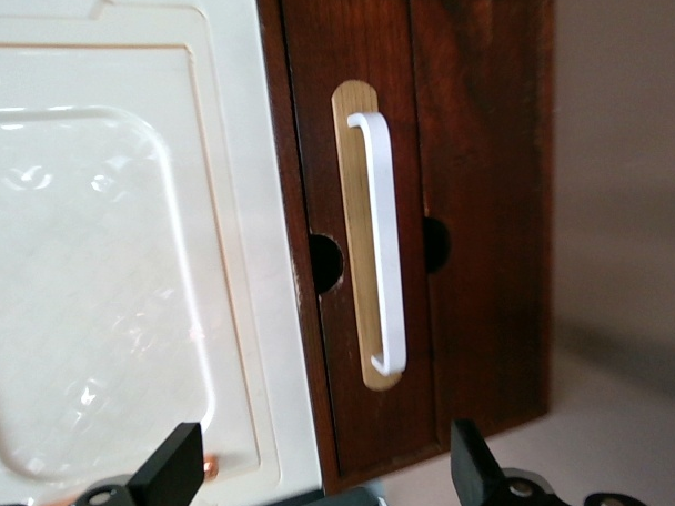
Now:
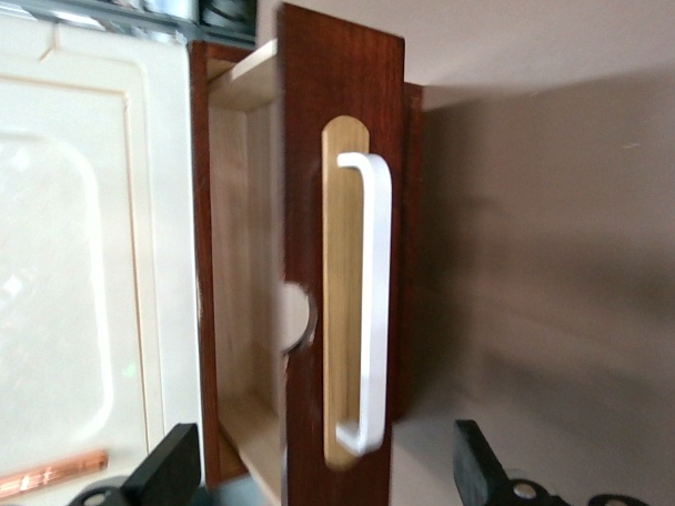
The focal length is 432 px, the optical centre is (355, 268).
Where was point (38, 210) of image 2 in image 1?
[114, 195]
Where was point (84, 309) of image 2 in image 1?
[175, 302]
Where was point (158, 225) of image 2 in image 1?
[242, 200]
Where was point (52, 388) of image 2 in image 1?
[154, 391]
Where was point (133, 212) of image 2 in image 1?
[213, 187]
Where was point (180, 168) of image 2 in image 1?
[259, 128]
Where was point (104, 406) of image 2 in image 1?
[208, 409]
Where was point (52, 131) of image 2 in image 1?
[117, 102]
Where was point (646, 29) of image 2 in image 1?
out of view
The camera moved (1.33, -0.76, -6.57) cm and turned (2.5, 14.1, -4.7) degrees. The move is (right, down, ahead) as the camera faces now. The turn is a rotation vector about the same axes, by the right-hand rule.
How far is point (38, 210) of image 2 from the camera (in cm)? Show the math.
In image 1: (114, 195)
Lens distortion: small
With the camera's turn undone = (114, 195) rotated by (-2.5, -14.1, 4.7) degrees = (-40, 174)
Shift in x = -40 - 38 = -78 px
Pixels from centre = -40 - 355 = -395 px
Depth = (focal length * move right - pixels from centre * move ahead) / shift = (432 * 1.33 - (-395) * (-6.57)) / (-78) = (574.56 - 2595.15) / (-78) = -2020.59 / (-78) = 25.9 cm
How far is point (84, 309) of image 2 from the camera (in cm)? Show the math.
In image 1: (175, 302)
Lens distortion: small
With the camera's turn undone = (175, 302) rotated by (-2.5, -14.1, 4.7) degrees = (28, 306)
Shift in x = 28 - 84 = -56 px
Pixels from centre = 28 - 355 = -327 px
Depth = (focal length * move right - pixels from centre * move ahead) / shift = (432 * 1.33 - (-327) * (-6.57)) / (-56) = (574.56 - 2148.39) / (-56) = -1573.83 / (-56) = 28.1 cm
